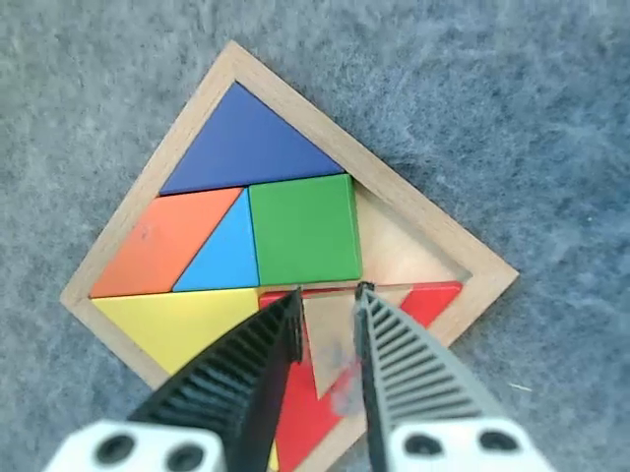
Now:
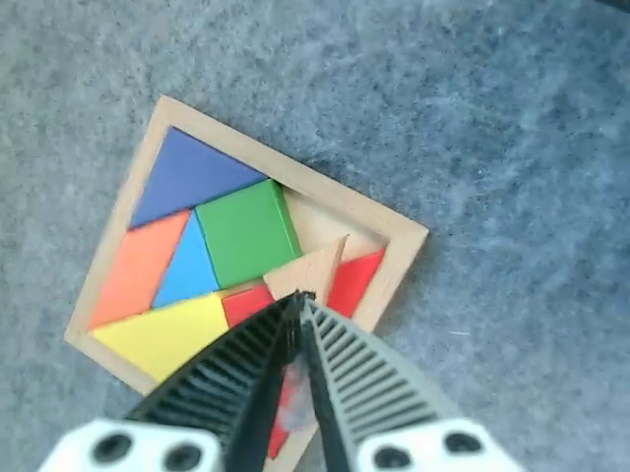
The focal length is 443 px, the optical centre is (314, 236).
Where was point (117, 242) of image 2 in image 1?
[143, 205]
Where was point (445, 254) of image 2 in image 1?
[524, 299]
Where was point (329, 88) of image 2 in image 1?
[437, 81]
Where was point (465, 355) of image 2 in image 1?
[518, 410]
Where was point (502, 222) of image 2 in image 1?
[599, 280]
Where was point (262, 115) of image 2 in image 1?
[346, 93]
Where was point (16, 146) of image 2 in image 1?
[27, 54]
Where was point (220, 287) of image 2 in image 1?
[259, 283]
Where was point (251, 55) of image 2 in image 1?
[350, 17]
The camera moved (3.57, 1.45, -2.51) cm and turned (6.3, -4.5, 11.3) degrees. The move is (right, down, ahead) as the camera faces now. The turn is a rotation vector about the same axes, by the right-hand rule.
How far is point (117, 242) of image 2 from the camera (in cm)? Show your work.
Same point in image 1: (143, 205)
Lens distortion: small
Corrected for the turn = (143, 205) rotated by (-6.3, 4.5, -11.3) degrees = (183, 284)
Parallax in x = 183 - 117 = 66 px
Pixels from centre = 183 - 314 = -131 px
Depth = (focal length * move right - pixels from centre * move ahead) / parallax = (443 * 3.57 - (-131) * (-2.51)) / 66 = (1581.51 - 328.81) / 66 = 1252.7 / 66 = 19.0 cm
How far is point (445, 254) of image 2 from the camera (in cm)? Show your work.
Same point in image 1: (524, 299)
Lens distortion: small
Corrected for the turn = (524, 299) rotated by (-6.3, 4.5, -11.3) degrees = (586, 304)
Parallax in x = 586 - 445 = 141 px
Pixels from centre = 586 - 314 = 272 px
Depth = (focal length * move right - pixels from centre * move ahead) / parallax = (443 * 3.57 - 272 * (-2.51)) / 141 = (1581.51 - (-682.72)) / 141 = 2264.23 / 141 = 16.1 cm
